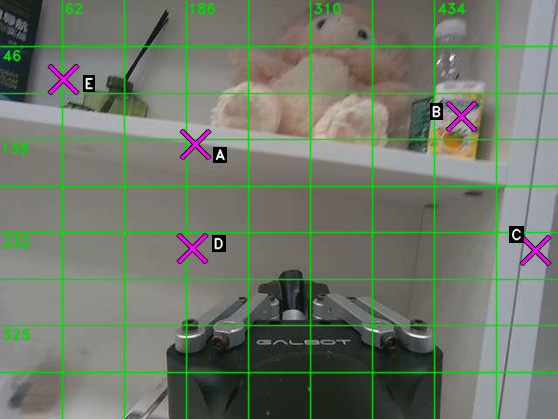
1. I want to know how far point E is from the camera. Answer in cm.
57.6
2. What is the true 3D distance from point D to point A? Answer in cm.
25.4
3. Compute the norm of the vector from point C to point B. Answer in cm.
12.4
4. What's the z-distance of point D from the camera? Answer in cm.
52.5
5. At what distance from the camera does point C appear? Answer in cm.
25.6
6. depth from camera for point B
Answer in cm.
29.7
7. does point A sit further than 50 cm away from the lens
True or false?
False
